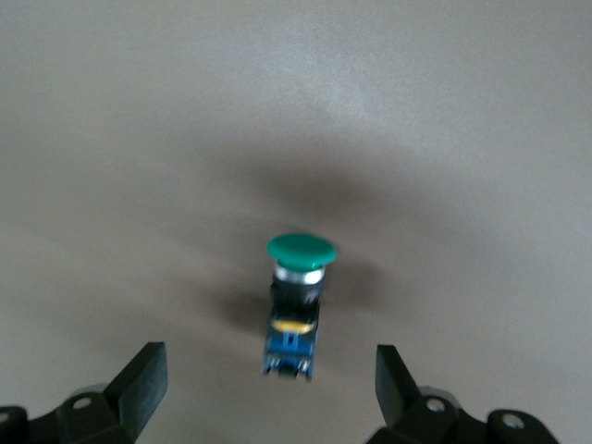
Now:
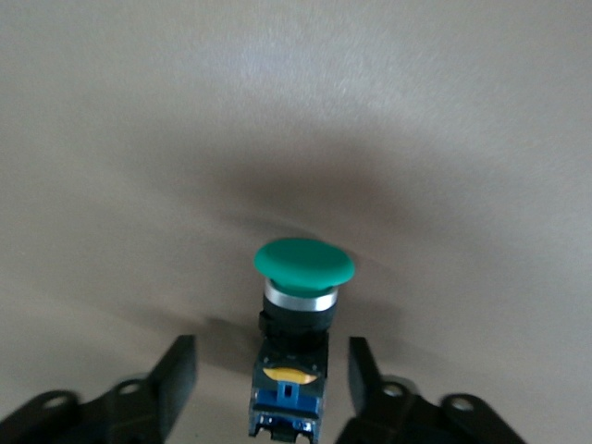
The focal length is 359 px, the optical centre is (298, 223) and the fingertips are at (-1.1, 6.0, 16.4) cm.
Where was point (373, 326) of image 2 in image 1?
[354, 287]
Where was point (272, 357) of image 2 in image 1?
[279, 315]
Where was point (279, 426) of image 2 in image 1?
[285, 367]
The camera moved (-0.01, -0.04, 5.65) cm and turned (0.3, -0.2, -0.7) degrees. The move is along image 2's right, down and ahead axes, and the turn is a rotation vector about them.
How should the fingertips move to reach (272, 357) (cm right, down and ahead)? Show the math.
In image 1: (279, 315)
Lens distortion: small
Corrected for the turn = (279, 315) rotated by (-0.3, 0.2, 0.7) degrees = (279, 317)
Shift in y = 317 − 357 = -40 px
Pixels from centre = 317 − 223 = 94 px
Depth = (focal length × move down − pixels from centre × move ahead) / shift = (359 × (-0.04) − 94 × 5.65) / (-40) = (-14.36 − 531.1) / (-40) = -545.46 / (-40) = 13.6 cm
Right of the camera = (x − centre x) × depth / focal length = (272 − 298) × 13.6 / 359 = -1.0 cm
Down from the camera = (y − centre y) × depth / focal length = (357 − 223) × 13.6 / 359 = 5.1 cm
Offset = (right, down, depth) − fingertips = (-1.0, 5.1, 13.6) − (-1.1, 6.0, 16.4) = (0.1, -0.9, -2.8) cm
Would the fingertips close on that exact spot? maybe
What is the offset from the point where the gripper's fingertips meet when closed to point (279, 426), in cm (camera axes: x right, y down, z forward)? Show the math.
In image 1: (285, 367)
Lens distortion: small
Corrected for the turn = (285, 367) rotated by (-0.3, 0.2, 0.7) degrees = (284, 369)
Shift in y = 369 − 426 = -57 px
Pixels from centre = 369 − 223 = 146 px
Depth = (focal length × move down − pixels from centre × move ahead) / shift = (359 × (-0.04) − 146 × 5.65) / (-57) = (-14.36 − 824.9) / (-57) = -839.26 / (-57) = 14.7 cm
Right of the camera = (x − centre x) × depth / focal length = (279 − 298) × 14.7 / 359 = -0.8 cm
Down from the camera = (y − centre y) × depth / focal length = (426 − 223) × 14.7 / 359 = 8.3 cm
Offset = (right, down, depth) − fingertips = (-0.8, 8.3, 14.7) − (-1.1, 6.0, 16.4) = (0.3, 2.3, -1.7) cm
Would the fingertips close on that exact spot? no
